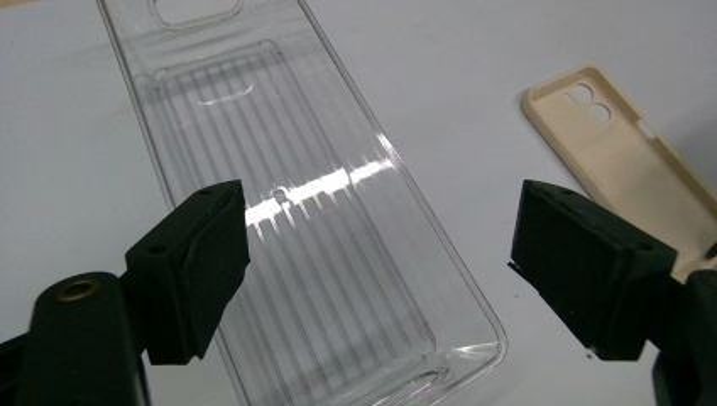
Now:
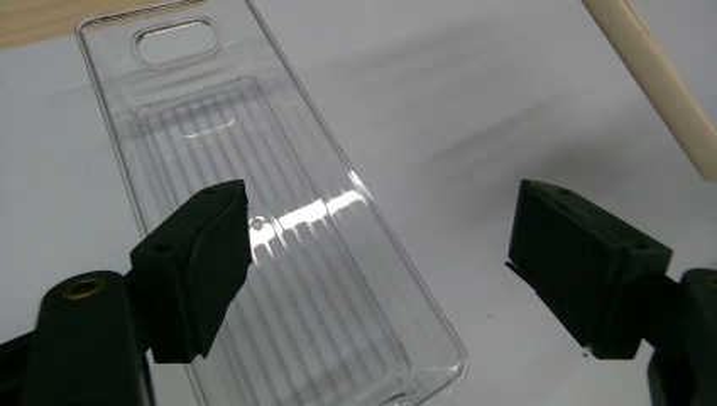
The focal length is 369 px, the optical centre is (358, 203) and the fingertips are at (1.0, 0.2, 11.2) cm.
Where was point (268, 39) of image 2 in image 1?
[296, 0]
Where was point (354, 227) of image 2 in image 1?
[378, 198]
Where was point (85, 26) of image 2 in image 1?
out of view
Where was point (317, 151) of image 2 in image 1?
[340, 119]
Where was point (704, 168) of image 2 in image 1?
out of view
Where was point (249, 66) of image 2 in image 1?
[270, 29]
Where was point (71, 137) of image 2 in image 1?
[88, 100]
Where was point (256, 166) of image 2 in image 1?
[276, 134]
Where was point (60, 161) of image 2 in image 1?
[77, 125]
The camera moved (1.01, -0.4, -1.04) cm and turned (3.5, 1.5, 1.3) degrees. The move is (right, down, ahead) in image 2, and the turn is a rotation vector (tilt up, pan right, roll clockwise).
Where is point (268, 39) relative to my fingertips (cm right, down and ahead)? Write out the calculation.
Same point in image 1: (296, 0)
Lens distortion: small, but there's too little parallax to triangulate reliably
Depth: about 29.8 cm
Right of the camera = (x - centre x) * depth / focal length = (268 - 358) * 29.8 / 369 = -7.3 cm
Down from the camera = (y - centre y) * depth / focal length = (39 - 203) * 29.8 / 369 = -13.2 cm
From the fingertips = (right, down, depth) - fingertips = (-7.3, -13.2, 29.8) - (1.0, 0.2, 11.2) = (-8.3, -13.4, 18.6) cm
Would closing now pinch that exact spot? no
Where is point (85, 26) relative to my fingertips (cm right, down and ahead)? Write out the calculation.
Same point in image 1: out of view, so can't triangulate
Depth: about 19.9 cm
Right of the camera: about -14.9 cm
Down from the camera: about -9.7 cm
From the fingertips = (right, down, depth) - fingertips = (-14.9, -9.7, 19.9) - (1.0, 0.2, 11.2) = (-15.9, -9.9, 8.7) cm
Would closing now pinch that exact spot? no
